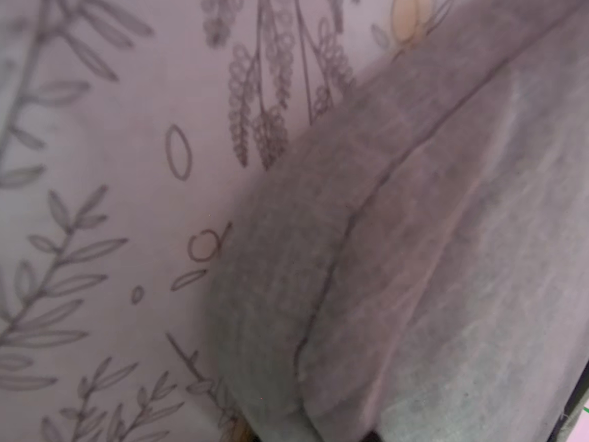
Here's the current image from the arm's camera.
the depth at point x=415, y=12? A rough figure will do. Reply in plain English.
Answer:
Looking through the camera, point x=415, y=12 is about 8 centimetres away.
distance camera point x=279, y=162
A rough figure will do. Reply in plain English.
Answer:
The camera depth at point x=279, y=162 is 7 centimetres.
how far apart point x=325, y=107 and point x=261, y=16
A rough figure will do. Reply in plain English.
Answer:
Measured in 3D, the distance from point x=325, y=107 to point x=261, y=16 is 2 centimetres.
